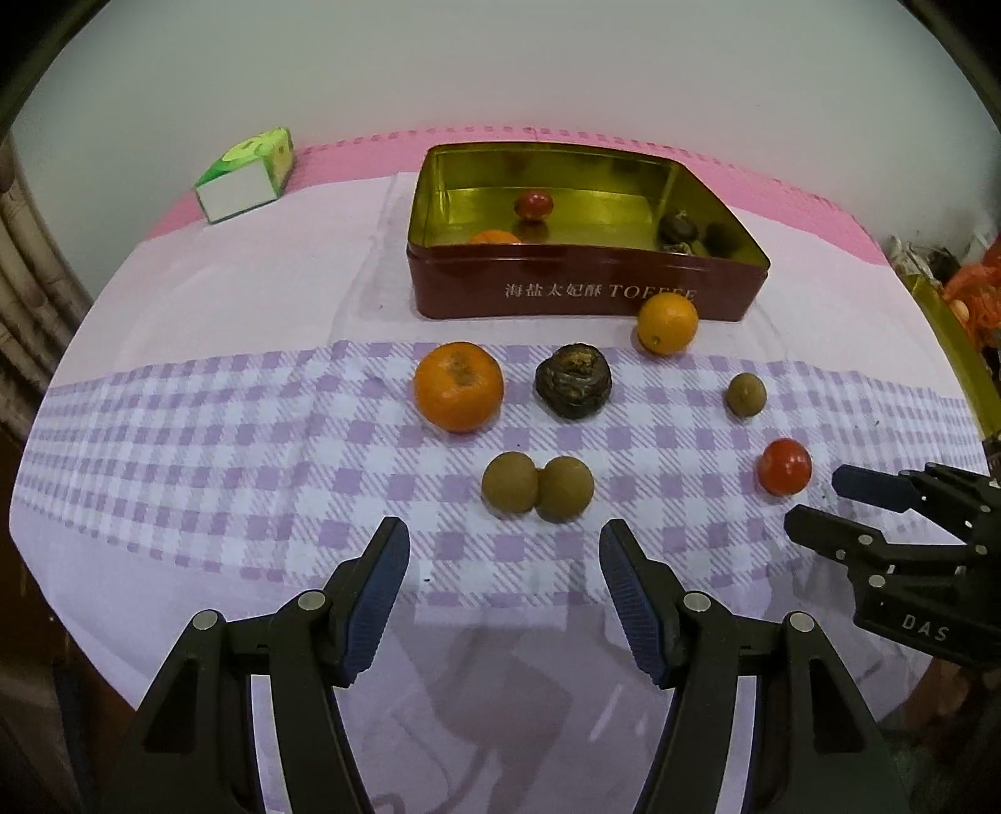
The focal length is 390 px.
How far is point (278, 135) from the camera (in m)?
0.305
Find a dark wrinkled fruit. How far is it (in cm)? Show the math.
Position in the image: (573, 381)
Edges: (548, 406), (604, 356)
Size in pixels = sqrt((604 - 548)^2 + (406 - 356)^2) = 75 px
Physical size ≈ 3.7 cm
Depth = focal length * physical size / size in pixels = 390 * 3.7 / 75 = 19.2 cm
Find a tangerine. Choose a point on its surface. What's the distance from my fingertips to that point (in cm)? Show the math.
Where the fingertips would meet: at (502, 526), depth ≈ 13.1 cm
Tangerine: at (458, 387), depth ≈ 16.3 cm
Ahead = object depth - fingertip depth = 16.3 - 13.1 = 3.2 cm
Right of the fingertips ≈ -1.9 cm
Down from the fingertips ≈ -5.1 cm
Total distance = sqrt(ahead^2 + right^2 + down^2) = sqrt(3.2^2 + (-1.9)^2 + (-5.1)^2) = 6.3 cm
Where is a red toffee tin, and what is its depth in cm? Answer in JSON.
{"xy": [582, 295], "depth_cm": 21.3}
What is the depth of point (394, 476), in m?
0.172
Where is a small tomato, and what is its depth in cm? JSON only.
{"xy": [533, 205], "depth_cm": 26.1}
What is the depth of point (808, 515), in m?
0.131
